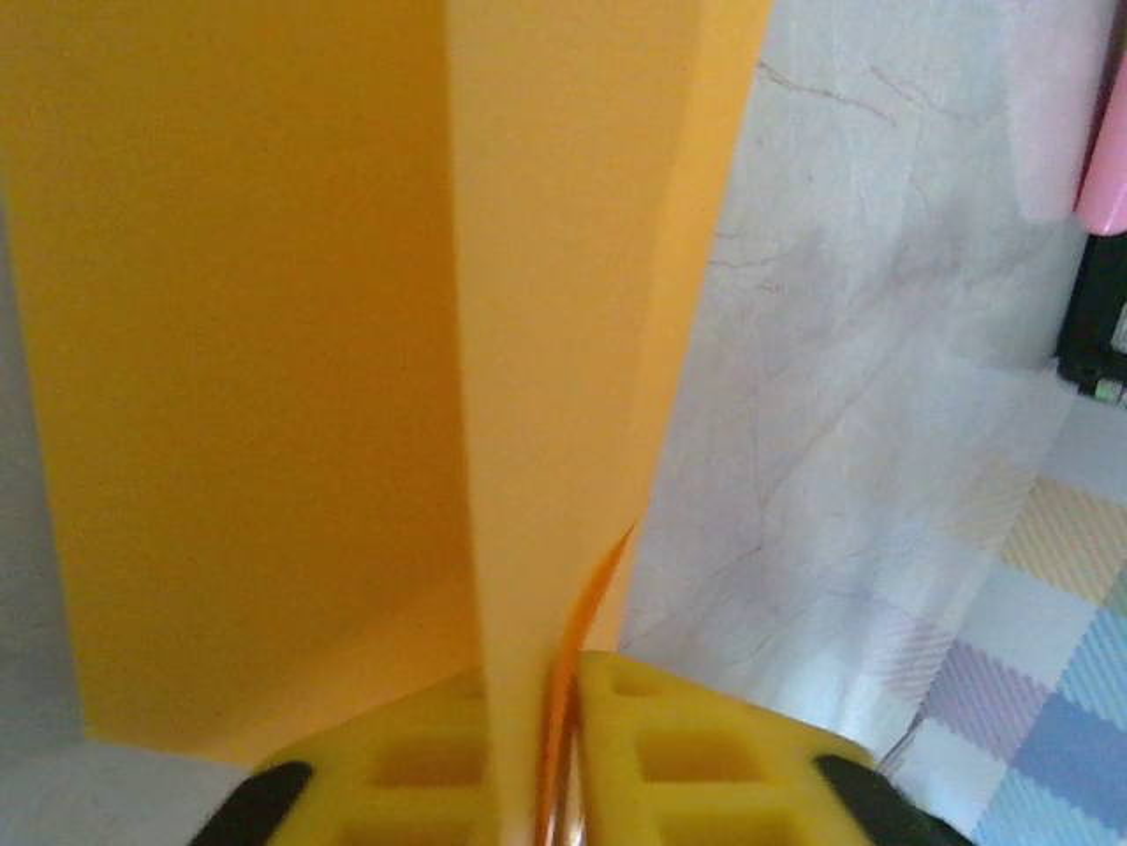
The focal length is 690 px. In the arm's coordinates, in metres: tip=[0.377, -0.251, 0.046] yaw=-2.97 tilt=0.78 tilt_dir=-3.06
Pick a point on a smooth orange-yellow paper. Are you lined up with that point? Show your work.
Smooth orange-yellow paper: at (263, 351)
Where the gripper would land, going straight down: (473, 617)
Gap right in the picture ≈ -0.021 m
Gap up in the picture ≈ 0.048 m
Picture right, in the arm's axes = (cos(yaw), sin(yaw)) = (cos(-2.97), sin(-2.97)) = (-0.985, -0.171)
Picture up, in the arm's axes = (-sin(yaw), cos(yaw)) = (0.171, -0.985)
Move = gap right × picture right + gap up × picture up = -0.021 × (-0.985, -0.171) + 0.048 × (0.171, -0.985) = (0.029, -0.044) m
Goal = tip + move = (0.377, -0.251) + (0.029, -0.044) = (0.406, -0.295) m
Length of the move = √(0.029² + (-0.044)²) = 0.053 m
Lined up (within 0.02 m)? 0.053 ≥ 0.02, so no
